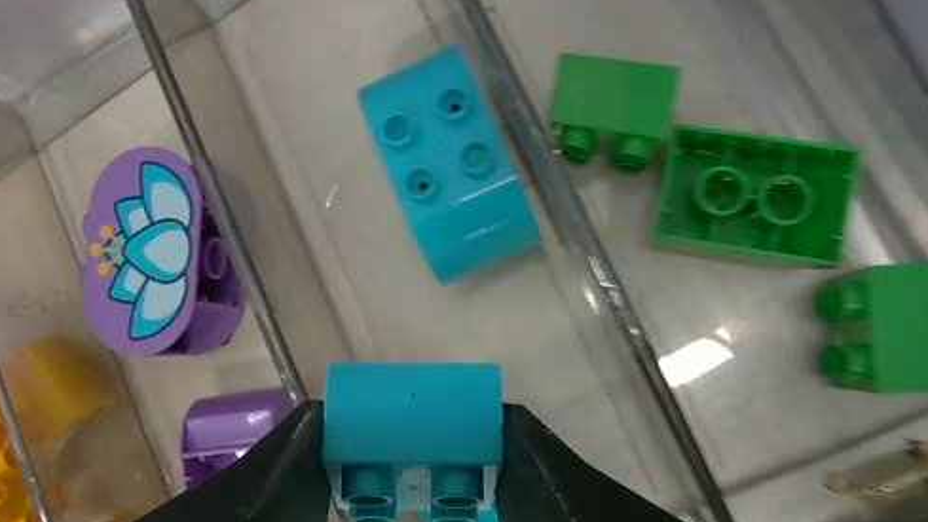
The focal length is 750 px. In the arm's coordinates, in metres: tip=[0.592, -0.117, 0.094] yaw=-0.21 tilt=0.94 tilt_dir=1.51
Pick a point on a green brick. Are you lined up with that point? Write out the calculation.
Green brick: pixel (892, 317)
Where the gripper would land if lowered straight down: (411, 418)
Offset right in the picture ≈ 0.108 m
Offset up in the picture ≈ 0.022 m
Picture right, in the arm's axes = (cos(yaw), sin(yaw)) = (cos(-0.21), sin(-0.21)) = (0.978, -0.208)
Picture up, in the arm's axes = (-sin(yaw), cos(yaw)) = (0.208, 0.978)
Move = offset right * picture right + offset up * picture up = 0.108 * (0.978, -0.208) + 0.022 * (0.208, 0.978) = (0.110, -0.001) m
Target = tip + move = (0.592, -0.117) + (0.110, -0.001) = (0.702, -0.118) m
Distance to move = sqrt(0.110^2 + (-0.001)^2) = 0.110 m
Lined up (within 0.02 m)? 0.110 >= 0.02, so no
